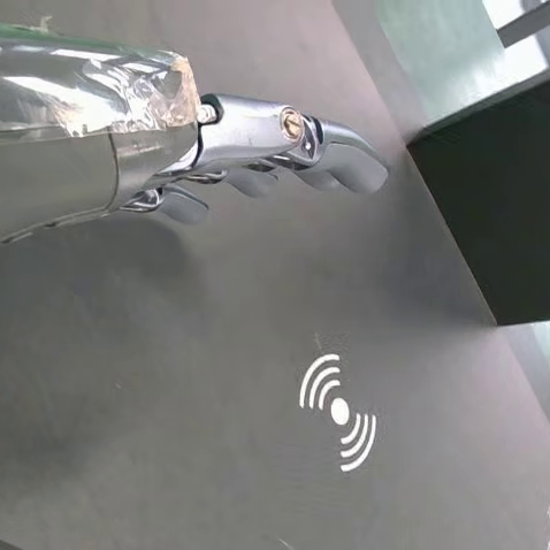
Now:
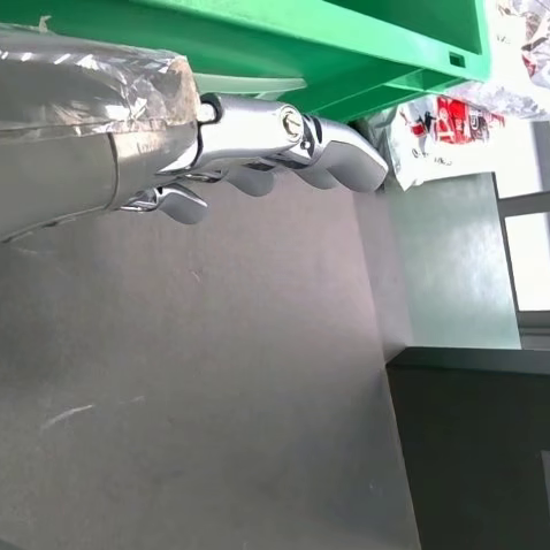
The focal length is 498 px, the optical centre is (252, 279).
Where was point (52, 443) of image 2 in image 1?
[73, 225]
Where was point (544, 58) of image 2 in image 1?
out of view
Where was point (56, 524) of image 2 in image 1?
[106, 302]
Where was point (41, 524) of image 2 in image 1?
[90, 302]
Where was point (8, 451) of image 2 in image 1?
[30, 234]
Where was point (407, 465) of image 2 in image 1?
[457, 241]
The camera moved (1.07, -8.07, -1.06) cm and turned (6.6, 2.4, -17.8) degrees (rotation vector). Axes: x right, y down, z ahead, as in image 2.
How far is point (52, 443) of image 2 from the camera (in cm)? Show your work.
In image 1: (73, 225)
Lens distortion: small
Corrected for the turn = (73, 225) rotated by (-6.6, -2.4, 17.8) degrees = (68, 226)
Shift in y = 226 − 443 = -217 px
Pixels from centre = 226 − 279 = -53 px
Depth = (focal length × move down − pixels from centre × move ahead) ÷ shift = (498 × (-8.07) − (-53) × (-1.06)) ÷ (-217) = (-4018.86 − 56.18) ÷ (-217) = -4075.04 ÷ (-217) = 18.8 cm
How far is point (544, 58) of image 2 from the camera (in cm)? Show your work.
In image 1: out of view, so can't triangulate
Depth by eye ≈ 41.9 cm
